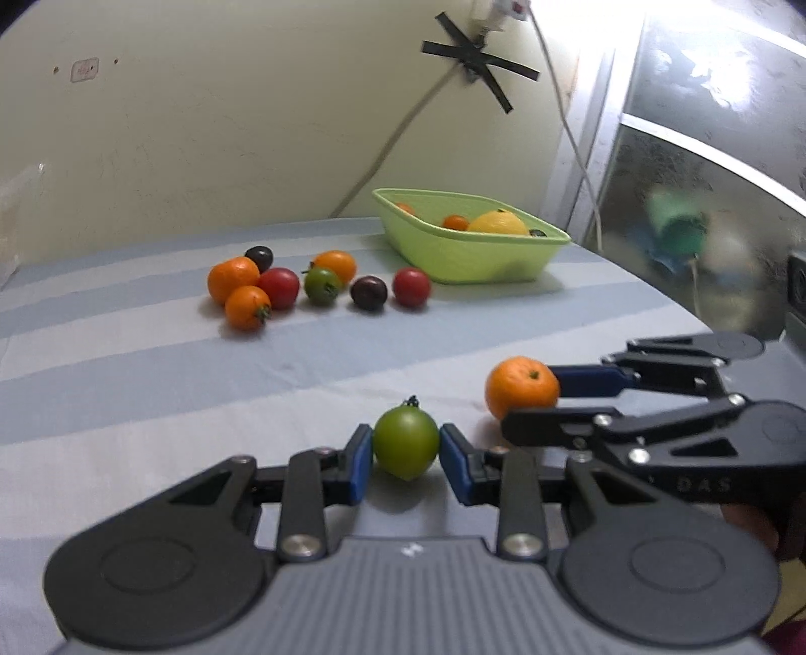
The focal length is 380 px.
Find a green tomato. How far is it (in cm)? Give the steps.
Location: (406, 443)
Endpoints: (377, 464), (434, 419)
Size in the image = sqrt((434 - 377)**2 + (464 - 419)**2) = 73 px
Actual size ~ 2.9 cm
Depth = focal length * actual size / size in the image = 380 * 2.9 / 73 = 15.1 cm
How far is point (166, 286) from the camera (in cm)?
25.7
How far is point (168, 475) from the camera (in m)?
0.13
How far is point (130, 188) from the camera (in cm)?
29.8
